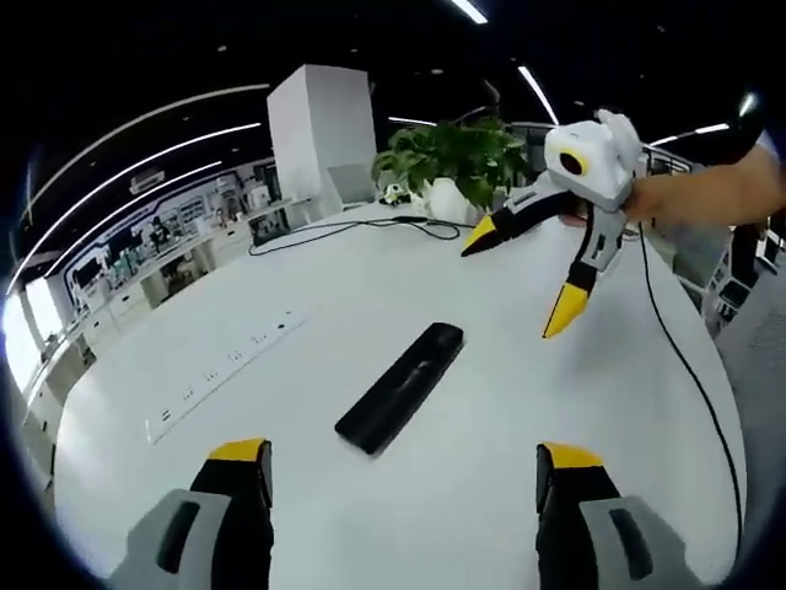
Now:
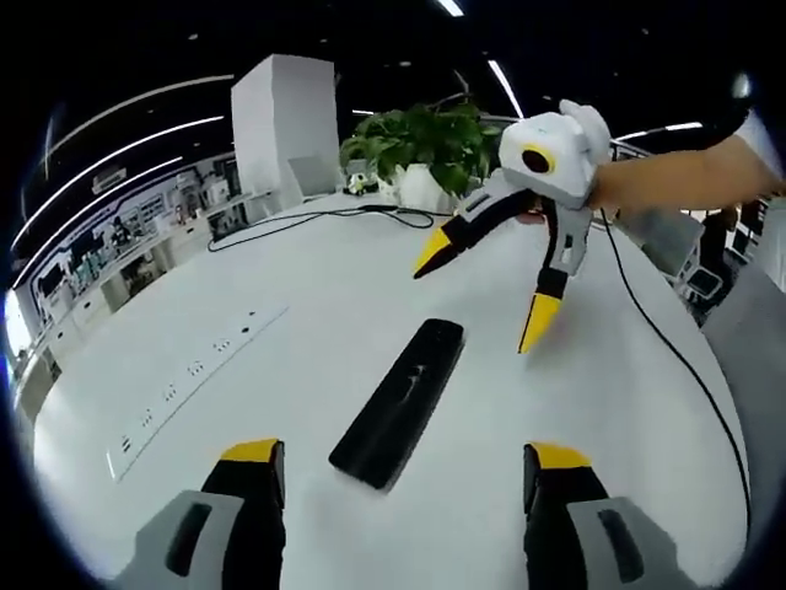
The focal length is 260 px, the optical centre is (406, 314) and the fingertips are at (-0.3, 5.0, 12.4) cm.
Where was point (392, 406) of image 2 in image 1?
[393, 392]
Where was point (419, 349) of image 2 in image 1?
[422, 350]
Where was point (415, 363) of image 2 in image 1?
[419, 359]
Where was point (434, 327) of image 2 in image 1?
[440, 330]
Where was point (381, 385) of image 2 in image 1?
[386, 375]
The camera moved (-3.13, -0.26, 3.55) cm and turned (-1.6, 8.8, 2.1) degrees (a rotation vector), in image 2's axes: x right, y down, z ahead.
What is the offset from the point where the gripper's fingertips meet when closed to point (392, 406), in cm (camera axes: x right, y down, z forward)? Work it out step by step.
Same point in image 1: (393, 392)
Lens distortion: small
Without the rotation = (393, 392) rotated by (1.6, -8.8, -2.1) degrees = (355, 387)
Parallax in x = 355 − 392 = -37 px
Pixels from centre = 355 − 406 = -51 px
Depth = (focal length × move right − pixels from centre × move ahead) / parallax = (260 × (-3.13) − (-51) × 3.55) / (-37) = (-813.8 − (-181.05)) / (-37) = -632.75 / (-37) = 17.1 cm
Right of the camera ≈ -1.0 cm
Down from the camera ≈ 6.3 cm
From the fingertips = (right, down, depth) − fingertips = (-1.0, 6.3, 17.1) − (-0.3, 5.0, 12.4) = (-0.7, 1.3, 4.7) cm
Between the fingers? no
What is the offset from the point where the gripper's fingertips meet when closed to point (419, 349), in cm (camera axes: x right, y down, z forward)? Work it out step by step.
Same point in image 1: (422, 350)
Lens distortion: small
Without the rotation = (422, 350) rotated by (1.6, -8.8, -2.1) degrees = (383, 343)
Parallax in x = 383 − 419 = -36 px
Pixels from centre = 383 − 406 = -23 px
Depth = (focal length × move right − pixels from centre × move ahead) / parallax = (260 × (-3.13) − (-23) × 3.55) / (-36) = (-813.8 − (-81.65)) / (-36) = -732.15 / (-36) = 20.3 cm
Right of the camera = (x − centre x) × depth / focal length = (419 − 406) × 20.3 / 260 = 1.0 cm
Down from the camera = (y − centre y) × depth / focal length = (349 − 314) × 20.3 / 260 = 2.7 cm
From the fingertips = (right, down, depth) − fingertips = (1.0, 2.7, 20.3) − (-0.3, 5.0, 12.4) = (1.3, -2.3, 7.9) cm
Between the fingers? no
